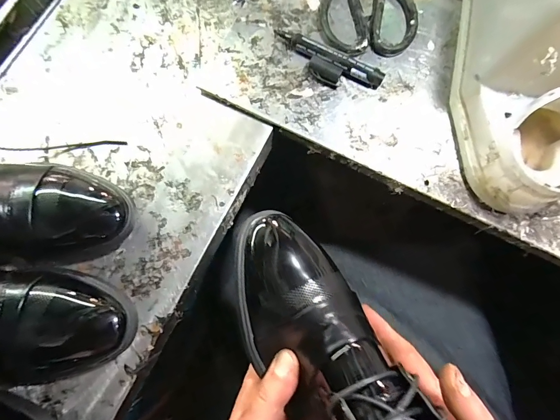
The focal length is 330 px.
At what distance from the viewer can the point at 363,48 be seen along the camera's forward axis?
360mm

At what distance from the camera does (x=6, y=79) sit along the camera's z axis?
0.371 metres

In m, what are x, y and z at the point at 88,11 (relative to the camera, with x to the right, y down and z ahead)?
(-0.226, -0.234, 0.393)

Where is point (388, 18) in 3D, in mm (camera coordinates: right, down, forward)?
(124, -219, 381)

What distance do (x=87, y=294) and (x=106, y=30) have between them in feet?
0.987

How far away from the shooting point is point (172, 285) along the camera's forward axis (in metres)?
0.325

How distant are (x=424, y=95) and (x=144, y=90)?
1.013 feet

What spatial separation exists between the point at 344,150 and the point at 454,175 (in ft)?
0.382

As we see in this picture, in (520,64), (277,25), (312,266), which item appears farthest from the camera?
(277,25)

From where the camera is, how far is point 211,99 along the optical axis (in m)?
0.362

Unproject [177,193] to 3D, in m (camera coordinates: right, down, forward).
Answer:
(-0.105, -0.017, 0.343)

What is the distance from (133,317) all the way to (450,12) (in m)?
0.472

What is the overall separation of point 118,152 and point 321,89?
228 millimetres

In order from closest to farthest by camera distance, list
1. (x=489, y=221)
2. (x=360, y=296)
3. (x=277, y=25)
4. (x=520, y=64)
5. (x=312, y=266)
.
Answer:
1. (x=312, y=266)
2. (x=520, y=64)
3. (x=489, y=221)
4. (x=277, y=25)
5. (x=360, y=296)

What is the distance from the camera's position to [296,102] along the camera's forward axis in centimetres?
35.8

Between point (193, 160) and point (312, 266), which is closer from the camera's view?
point (312, 266)

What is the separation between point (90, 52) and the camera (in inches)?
15.00

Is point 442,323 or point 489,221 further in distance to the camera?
point 442,323

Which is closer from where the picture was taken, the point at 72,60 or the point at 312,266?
the point at 312,266

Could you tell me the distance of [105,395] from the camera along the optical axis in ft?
1.005

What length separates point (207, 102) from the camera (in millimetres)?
362

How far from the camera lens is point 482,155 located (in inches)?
12.70

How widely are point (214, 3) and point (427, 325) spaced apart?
0.499m
